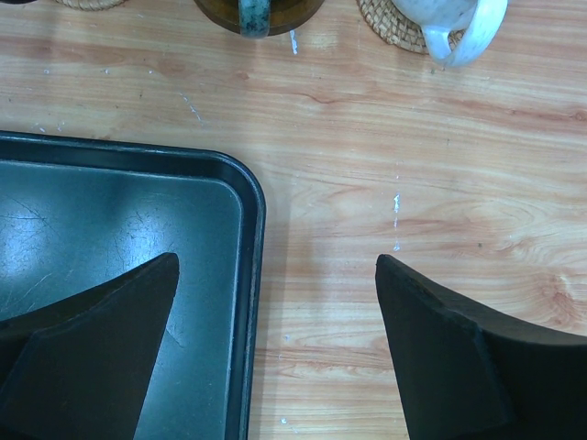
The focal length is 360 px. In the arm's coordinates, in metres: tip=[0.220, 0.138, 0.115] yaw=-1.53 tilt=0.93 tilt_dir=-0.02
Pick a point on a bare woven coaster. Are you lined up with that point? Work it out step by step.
Bare woven coaster: pixel (383, 17)
Where the gripper would land if lowered vertically: (268, 254)
Offset right in the image: about 0.081 m
Offset up in the image: about 0.172 m
Image right, in the arm's axes = (cos(yaw), sin(yaw)) = (cos(-1.53), sin(-1.53)) = (0.041, -0.999)
Image up, in the arm's axes = (-sin(yaw), cos(yaw)) = (0.999, 0.041)
Move = offset right * image right + offset up * image up = 0.081 * (0.041, -0.999) + 0.172 * (0.999, 0.041) = (0.175, -0.074) m
Goal = tip + move = (0.220, 0.138) + (0.175, -0.074) = (0.395, 0.064) m
Length of the move = sqrt(0.175^2 + (-0.074)^2) = 0.190 m
Lined up (within 0.02 m)? 0.190 >= 0.02, so no
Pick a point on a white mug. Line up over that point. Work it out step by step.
White mug: pixel (438, 17)
Where the gripper would land if lowered vertically: (268, 254)
Offset right in the image: about 0.104 m
Offset up in the image: about 0.151 m
Image right, in the arm's axes = (cos(yaw), sin(yaw)) = (cos(-1.53), sin(-1.53)) = (0.041, -0.999)
Image up, in the arm's axes = (-sin(yaw), cos(yaw)) = (0.999, 0.041)
Move = offset right * image right + offset up * image up = 0.104 * (0.041, -0.999) + 0.151 * (0.999, 0.041) = (0.155, -0.098) m
Goal = tip + move = (0.220, 0.138) + (0.155, -0.098) = (0.375, 0.040) m
Length of the move = sqrt(0.155^2 + (-0.098)^2) = 0.183 m
Lined up before moving (within 0.02 m)? 0.183 >= 0.02, so no
